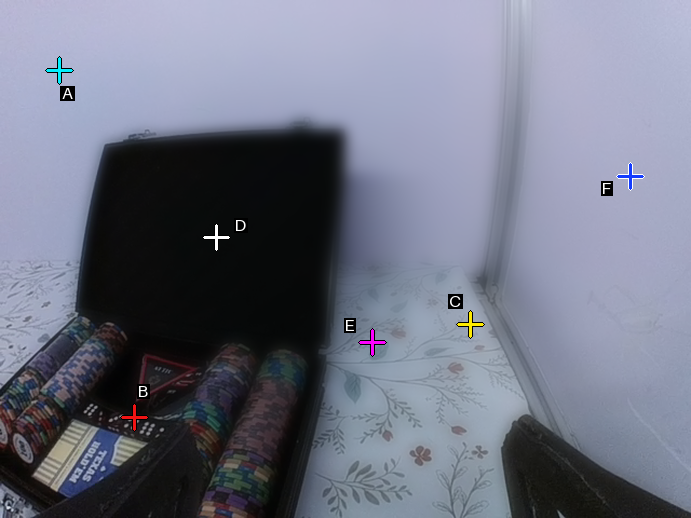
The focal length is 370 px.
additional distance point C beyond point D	5.1 centimetres.
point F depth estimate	22.9 centimetres.
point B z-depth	24.0 centimetres.
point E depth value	36.8 centimetres.
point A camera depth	40.3 centimetres.
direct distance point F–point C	23.2 centimetres.
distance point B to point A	53.4 centimetres.
